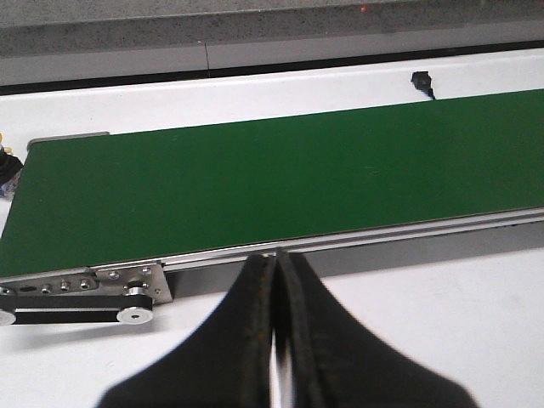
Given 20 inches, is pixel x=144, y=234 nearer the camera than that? Yes.
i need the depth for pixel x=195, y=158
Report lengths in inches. 15.5 inches.
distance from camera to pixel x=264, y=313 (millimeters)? 85 millimeters.
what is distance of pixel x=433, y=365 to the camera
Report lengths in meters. 0.339 meters.
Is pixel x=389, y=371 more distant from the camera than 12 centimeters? No.
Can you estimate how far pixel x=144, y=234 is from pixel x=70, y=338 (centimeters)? 11.2 centimeters.
